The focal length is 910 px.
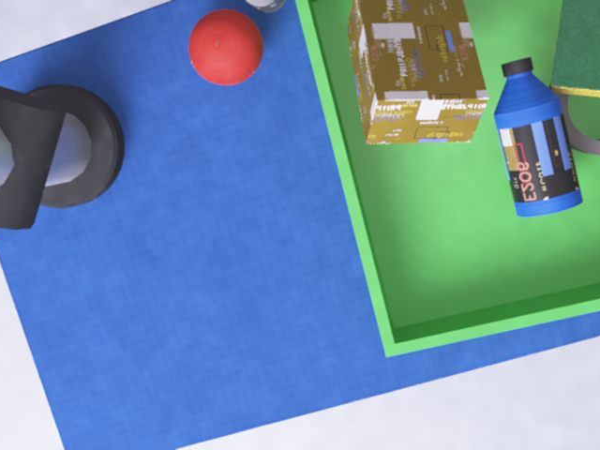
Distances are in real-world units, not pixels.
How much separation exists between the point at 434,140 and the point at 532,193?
0.112m

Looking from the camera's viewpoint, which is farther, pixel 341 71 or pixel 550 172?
pixel 341 71

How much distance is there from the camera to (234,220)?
1045 millimetres

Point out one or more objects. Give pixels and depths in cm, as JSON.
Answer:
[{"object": "bottle", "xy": [535, 143], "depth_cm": 90.1}, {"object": "box", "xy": [415, 71], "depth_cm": 86.5}]

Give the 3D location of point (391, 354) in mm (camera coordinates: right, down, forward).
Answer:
(97, 138, 969)

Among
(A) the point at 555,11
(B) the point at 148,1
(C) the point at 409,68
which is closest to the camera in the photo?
(C) the point at 409,68

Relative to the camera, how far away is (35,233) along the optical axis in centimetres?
107.1

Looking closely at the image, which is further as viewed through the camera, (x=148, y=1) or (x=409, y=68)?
(x=148, y=1)

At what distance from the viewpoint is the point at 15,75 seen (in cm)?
105.0

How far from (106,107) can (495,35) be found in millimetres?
437

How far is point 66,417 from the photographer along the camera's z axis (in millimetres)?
1095

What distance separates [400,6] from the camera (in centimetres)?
91.1

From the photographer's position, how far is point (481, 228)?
3.329 ft

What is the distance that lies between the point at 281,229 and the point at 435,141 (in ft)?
0.736

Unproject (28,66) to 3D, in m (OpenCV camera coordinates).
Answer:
(-0.316, -0.185, 1.047)

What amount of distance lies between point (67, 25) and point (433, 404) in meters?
0.970

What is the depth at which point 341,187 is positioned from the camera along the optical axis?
1028 millimetres

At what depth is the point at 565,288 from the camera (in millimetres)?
1014
